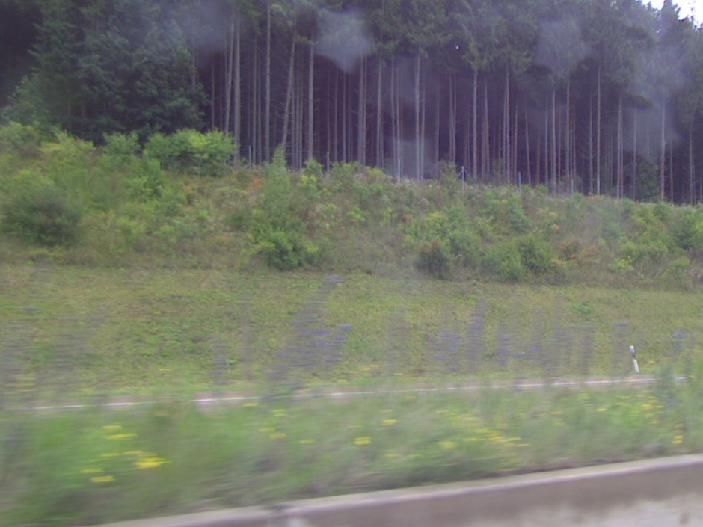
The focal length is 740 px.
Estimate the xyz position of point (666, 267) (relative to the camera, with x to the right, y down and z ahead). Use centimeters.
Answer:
(1922, 15, 4282)

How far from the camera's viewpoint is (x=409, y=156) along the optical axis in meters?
64.2

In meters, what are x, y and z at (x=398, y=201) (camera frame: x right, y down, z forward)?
(2.88, -3.50, 43.73)

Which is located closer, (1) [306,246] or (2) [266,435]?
(2) [266,435]

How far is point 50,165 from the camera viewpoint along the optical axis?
3534 cm

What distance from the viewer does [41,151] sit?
37.5 metres

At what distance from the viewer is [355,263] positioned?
35215 mm

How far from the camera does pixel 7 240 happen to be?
3012cm

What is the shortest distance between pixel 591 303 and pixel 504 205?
1222cm

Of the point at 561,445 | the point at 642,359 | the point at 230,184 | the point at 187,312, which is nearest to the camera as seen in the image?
the point at 561,445

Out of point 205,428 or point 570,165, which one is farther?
point 570,165

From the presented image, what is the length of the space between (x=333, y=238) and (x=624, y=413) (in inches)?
1347

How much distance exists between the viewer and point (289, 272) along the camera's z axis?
33.0 metres

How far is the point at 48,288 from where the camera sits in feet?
91.0

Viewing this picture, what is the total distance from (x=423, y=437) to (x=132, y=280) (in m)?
27.6

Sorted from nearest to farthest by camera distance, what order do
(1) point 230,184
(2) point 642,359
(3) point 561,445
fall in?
1. (3) point 561,445
2. (2) point 642,359
3. (1) point 230,184

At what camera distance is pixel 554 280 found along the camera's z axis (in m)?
38.8

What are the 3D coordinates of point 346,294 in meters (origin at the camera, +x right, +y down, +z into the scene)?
(-0.14, 1.29, 31.91)

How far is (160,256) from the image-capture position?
3195 centimetres

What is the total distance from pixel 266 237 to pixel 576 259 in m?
18.5

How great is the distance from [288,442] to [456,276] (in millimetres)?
33452

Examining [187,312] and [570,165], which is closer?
[187,312]

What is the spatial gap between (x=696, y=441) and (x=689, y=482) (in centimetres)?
35
